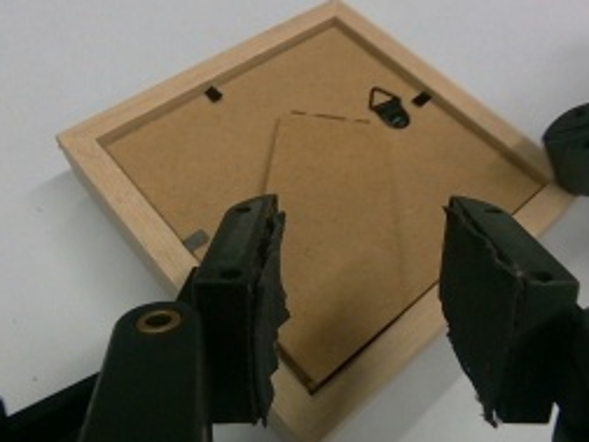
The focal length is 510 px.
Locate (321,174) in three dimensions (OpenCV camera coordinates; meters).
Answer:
(0.009, -0.015, 0.158)

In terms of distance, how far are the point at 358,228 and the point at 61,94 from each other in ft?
0.465

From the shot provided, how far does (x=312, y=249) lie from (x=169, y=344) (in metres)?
0.082

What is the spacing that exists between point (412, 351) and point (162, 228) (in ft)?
0.249

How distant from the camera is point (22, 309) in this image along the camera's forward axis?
0.163 m

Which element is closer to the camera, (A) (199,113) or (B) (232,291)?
(B) (232,291)

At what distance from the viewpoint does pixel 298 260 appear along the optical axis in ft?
0.467

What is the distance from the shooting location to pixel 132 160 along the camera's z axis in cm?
16.2

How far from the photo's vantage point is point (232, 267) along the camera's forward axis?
0.077 m

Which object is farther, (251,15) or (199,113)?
(251,15)

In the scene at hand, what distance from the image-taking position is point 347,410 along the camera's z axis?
0.120 meters

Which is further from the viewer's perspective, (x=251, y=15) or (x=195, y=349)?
(x=251, y=15)

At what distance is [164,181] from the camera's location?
15.8cm

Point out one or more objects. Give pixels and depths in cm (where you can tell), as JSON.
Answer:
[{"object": "brown backing board", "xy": [335, 176], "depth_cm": 15.8}, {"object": "metal hanger", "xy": [386, 106]}]

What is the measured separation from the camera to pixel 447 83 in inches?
7.05

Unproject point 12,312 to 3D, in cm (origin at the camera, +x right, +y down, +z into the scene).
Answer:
(-8.8, 2.9, 16.3)

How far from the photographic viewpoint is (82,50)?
0.227m

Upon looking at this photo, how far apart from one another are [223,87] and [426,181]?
0.078 meters
